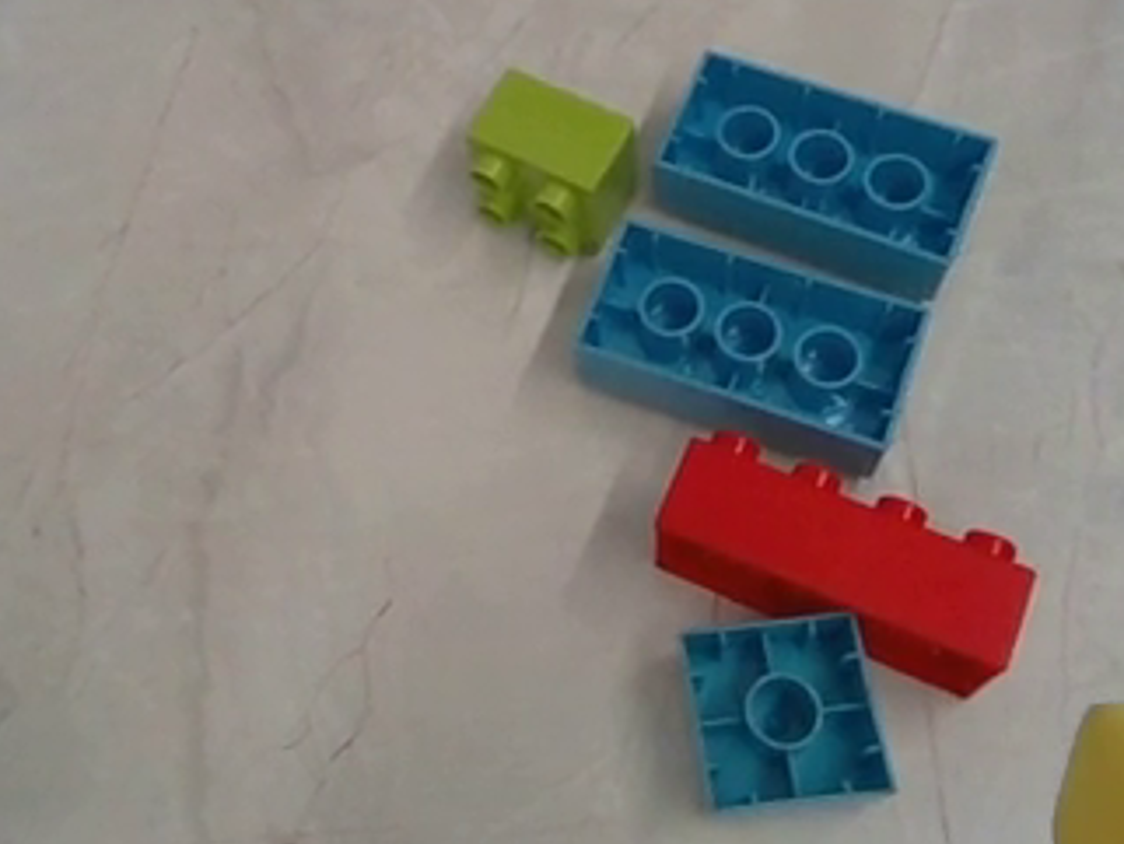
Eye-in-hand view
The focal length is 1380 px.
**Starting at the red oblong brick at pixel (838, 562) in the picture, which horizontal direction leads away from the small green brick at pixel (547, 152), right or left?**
right

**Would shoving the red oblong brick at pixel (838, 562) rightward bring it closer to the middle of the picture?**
no

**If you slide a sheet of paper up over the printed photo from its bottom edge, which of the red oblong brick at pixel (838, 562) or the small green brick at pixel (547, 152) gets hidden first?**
the red oblong brick

